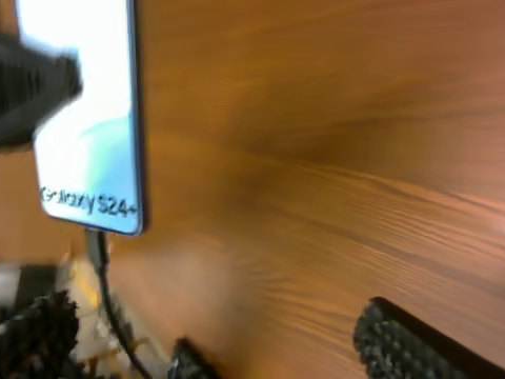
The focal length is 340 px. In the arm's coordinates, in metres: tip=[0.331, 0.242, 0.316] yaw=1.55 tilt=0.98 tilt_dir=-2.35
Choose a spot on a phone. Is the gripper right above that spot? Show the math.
Phone: pixel (88, 140)
Spot straight below the gripper: (485, 269)
Offset right in the image ≈ -0.084 m
Offset up in the image ≈ 0.067 m
Image right, in the arm's axes = (cos(yaw), sin(yaw)) = (cos(1.55), sin(1.55)) = (0.021, 1.000)
Image up, in the arm's axes = (-sin(yaw), cos(yaw)) = (-1.000, 0.021)
Move = offset right × image right + offset up × image up = -0.084 × (0.021, 1.000) + 0.067 × (-1.000, 0.021) = (-0.069, -0.083) m
Goal = tip + move = (0.331, 0.242) + (-0.069, -0.083) = (0.262, 0.159) m
Distance to move = √((-0.069)² + (-0.083)²) = 0.108 m
Lined up (within 0.02 m)? 0.108 ≥ 0.02, so no
